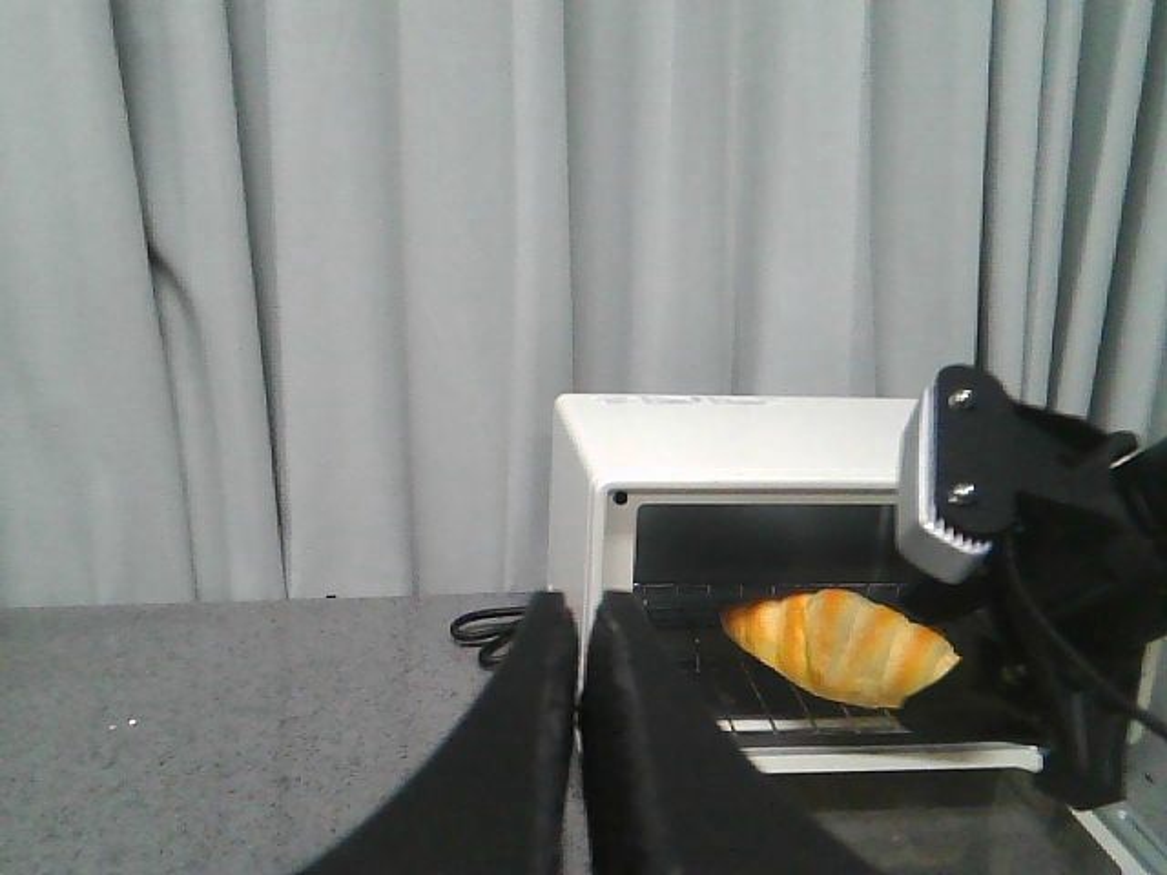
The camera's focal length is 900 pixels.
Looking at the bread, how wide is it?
0.061 m
